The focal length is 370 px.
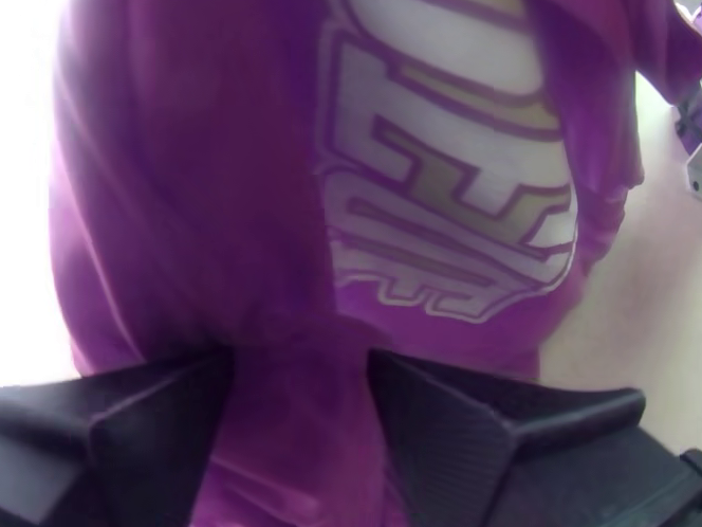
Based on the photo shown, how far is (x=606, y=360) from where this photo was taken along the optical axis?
17.5 centimetres

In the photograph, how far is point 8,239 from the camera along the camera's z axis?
37.8cm

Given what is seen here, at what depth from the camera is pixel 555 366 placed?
0.603 feet

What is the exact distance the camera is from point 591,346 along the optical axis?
0.181 m

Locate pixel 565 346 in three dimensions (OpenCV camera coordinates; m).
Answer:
(0.128, 0.048, 0.185)

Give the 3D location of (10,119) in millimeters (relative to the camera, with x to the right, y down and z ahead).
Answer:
(-494, -222, 328)

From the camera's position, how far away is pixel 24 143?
364mm

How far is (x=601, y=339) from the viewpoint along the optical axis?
18.0 centimetres

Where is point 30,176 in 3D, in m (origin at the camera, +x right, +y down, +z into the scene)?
(-0.489, -0.140, 0.390)

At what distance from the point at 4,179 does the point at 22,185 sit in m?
0.035

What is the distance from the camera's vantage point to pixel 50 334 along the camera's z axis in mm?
294

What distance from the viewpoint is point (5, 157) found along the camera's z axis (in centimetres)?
34.2

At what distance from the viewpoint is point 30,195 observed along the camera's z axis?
1.301 ft
